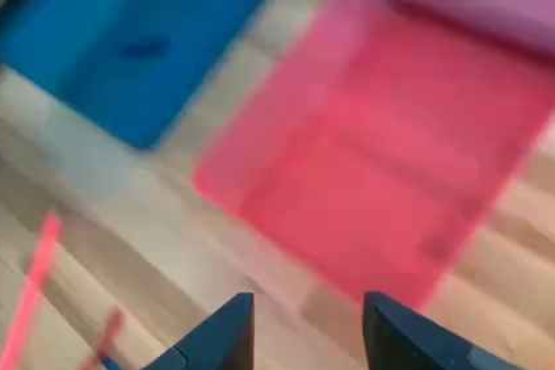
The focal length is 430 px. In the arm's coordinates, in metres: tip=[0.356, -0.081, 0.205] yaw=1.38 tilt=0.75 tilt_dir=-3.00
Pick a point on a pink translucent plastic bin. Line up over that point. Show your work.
Pink translucent plastic bin: pixel (362, 162)
Going straight down, the gripper lands at: (376, 361)
Offset right in the image ~ 0.001 m
Offset up in the image ~ 0.158 m
Image right, in the arm's axes = (cos(yaw), sin(yaw)) = (cos(1.38), sin(1.38)) = (0.190, 0.982)
Image up, in the arm's axes = (-sin(yaw), cos(yaw)) = (-0.982, 0.190)
Move = offset right * image right + offset up * image up = 0.001 * (0.190, 0.982) + 0.158 * (-0.982, 0.190) = (-0.155, 0.031) m
Goal = tip + move = (0.356, -0.081) + (-0.155, 0.031) = (0.201, -0.050) m
Distance to move = sqrt((-0.155)**2 + 0.031**2) = 0.158 m
Lined up before moving (within 0.02 m)? 0.158 >= 0.02, so no
